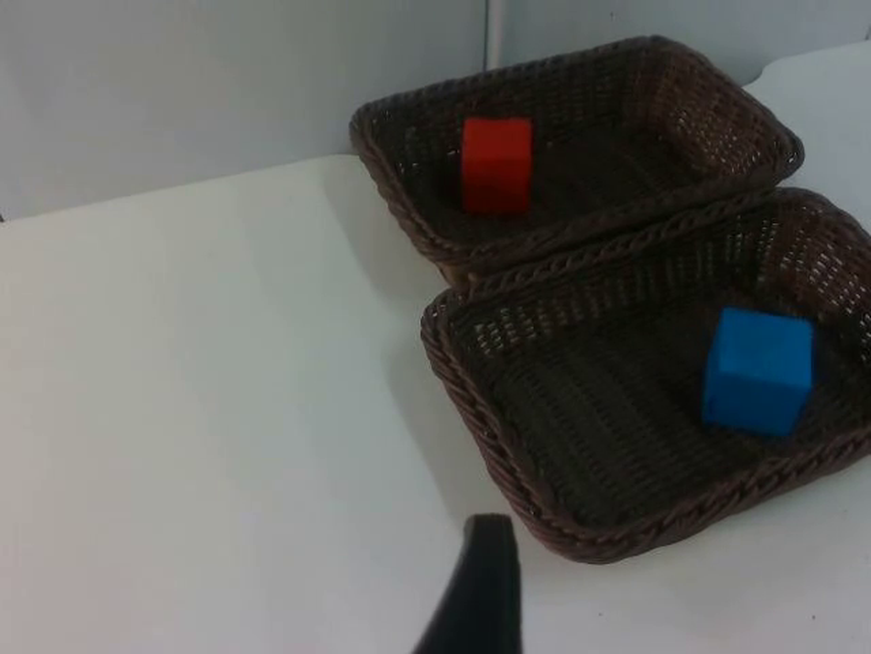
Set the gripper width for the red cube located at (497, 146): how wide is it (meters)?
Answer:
0.049m.
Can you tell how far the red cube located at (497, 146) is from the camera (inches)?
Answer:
23.3in.
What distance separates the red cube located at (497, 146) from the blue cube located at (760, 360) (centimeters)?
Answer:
23.6cm.
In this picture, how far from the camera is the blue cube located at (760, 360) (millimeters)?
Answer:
470mm.
